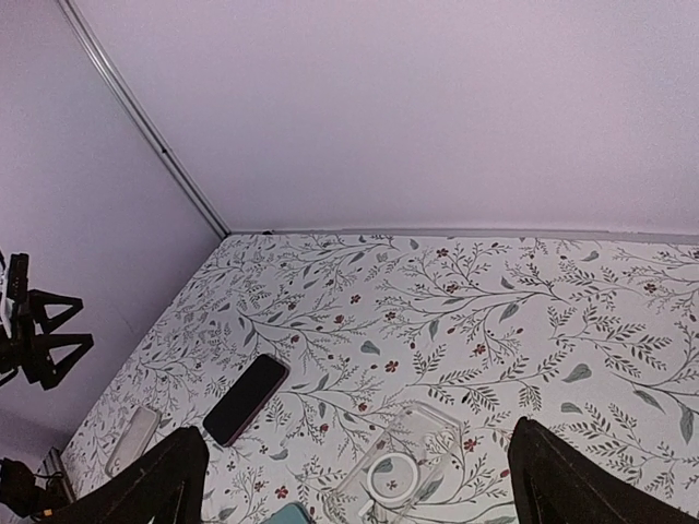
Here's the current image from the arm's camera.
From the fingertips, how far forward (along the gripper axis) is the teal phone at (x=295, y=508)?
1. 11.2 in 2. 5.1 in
2. 5.1 in
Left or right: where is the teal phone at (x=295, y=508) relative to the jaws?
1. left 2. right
1. left
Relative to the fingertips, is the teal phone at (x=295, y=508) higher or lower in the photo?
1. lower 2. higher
1. lower
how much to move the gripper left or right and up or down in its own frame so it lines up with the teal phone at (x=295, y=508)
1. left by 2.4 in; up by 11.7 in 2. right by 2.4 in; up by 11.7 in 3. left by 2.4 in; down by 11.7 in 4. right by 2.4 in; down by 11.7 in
3. left by 2.4 in; down by 11.7 in
